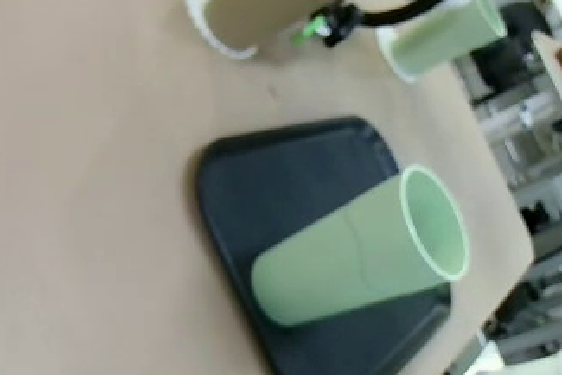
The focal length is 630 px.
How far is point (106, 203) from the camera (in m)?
0.423
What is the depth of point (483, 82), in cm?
352.1
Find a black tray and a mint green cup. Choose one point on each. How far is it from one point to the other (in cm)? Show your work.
Black tray: pixel (265, 184), depth ≈ 56.9 cm
Mint green cup: pixel (396, 242), depth ≈ 41.3 cm
Difference in the image plane ≈ 11.4 cm
Depth difference = 56.9 - 41.3 = 15.6 cm
Straight-line distance = sqrt(difference in the image plane^2 + depth difference^2) = sqrt(11.4^2 + 15.6^2) = 19.3 cm
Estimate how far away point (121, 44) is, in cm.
49.0
